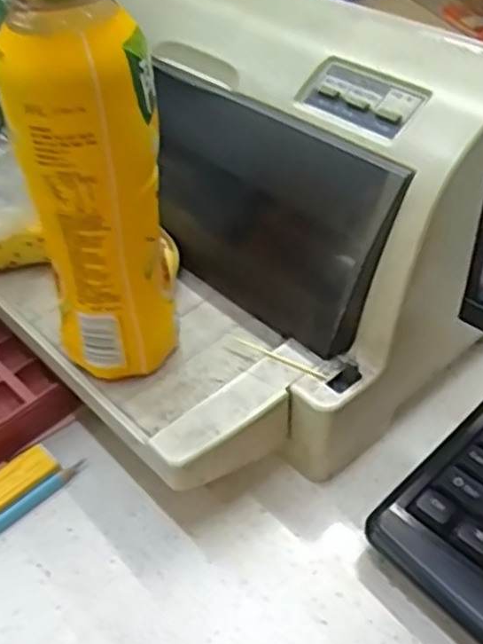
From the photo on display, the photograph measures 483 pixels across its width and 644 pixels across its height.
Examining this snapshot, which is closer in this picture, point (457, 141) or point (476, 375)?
point (457, 141)

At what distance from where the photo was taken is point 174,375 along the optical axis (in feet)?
1.251

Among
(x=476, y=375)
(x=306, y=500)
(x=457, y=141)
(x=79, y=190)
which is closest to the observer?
(x=79, y=190)

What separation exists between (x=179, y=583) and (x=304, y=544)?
0.219ft

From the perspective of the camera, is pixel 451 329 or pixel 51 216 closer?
pixel 51 216

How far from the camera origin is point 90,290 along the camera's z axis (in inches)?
13.50

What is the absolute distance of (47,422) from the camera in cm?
41.4

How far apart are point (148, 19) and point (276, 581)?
0.356 m

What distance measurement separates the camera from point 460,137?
0.338 m

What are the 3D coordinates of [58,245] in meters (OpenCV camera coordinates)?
(-0.087, -0.037, 0.335)

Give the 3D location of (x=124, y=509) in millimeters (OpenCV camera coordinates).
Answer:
(-63, 101, 378)

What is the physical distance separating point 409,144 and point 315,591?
223mm

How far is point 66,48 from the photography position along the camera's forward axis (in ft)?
0.890

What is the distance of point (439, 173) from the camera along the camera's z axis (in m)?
0.337

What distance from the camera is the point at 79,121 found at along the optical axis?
0.928ft

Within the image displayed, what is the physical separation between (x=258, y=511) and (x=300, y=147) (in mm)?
208

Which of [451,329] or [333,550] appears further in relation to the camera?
[451,329]

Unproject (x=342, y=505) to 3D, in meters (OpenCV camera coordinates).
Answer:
(0.054, 0.098, 0.385)

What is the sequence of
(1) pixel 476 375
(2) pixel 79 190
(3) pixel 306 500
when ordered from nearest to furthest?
1. (2) pixel 79 190
2. (3) pixel 306 500
3. (1) pixel 476 375

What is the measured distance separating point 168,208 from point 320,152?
9.7cm

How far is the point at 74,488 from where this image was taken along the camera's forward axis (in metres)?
0.389

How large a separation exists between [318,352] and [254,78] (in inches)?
6.46

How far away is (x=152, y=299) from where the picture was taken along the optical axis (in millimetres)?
359
